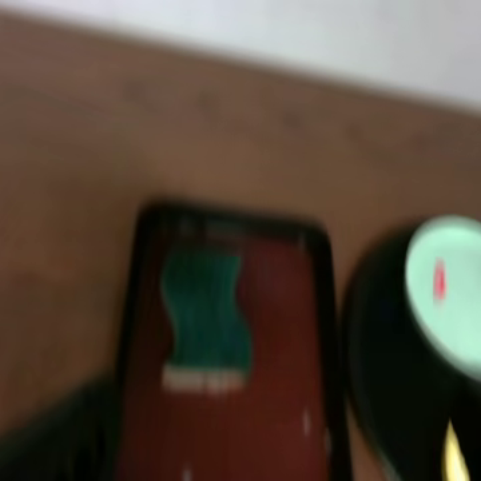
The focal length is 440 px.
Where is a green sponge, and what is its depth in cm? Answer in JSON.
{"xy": [207, 368], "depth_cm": 37.3}
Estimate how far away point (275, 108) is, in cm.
57.3
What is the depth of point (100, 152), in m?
0.457
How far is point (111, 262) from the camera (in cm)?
40.1
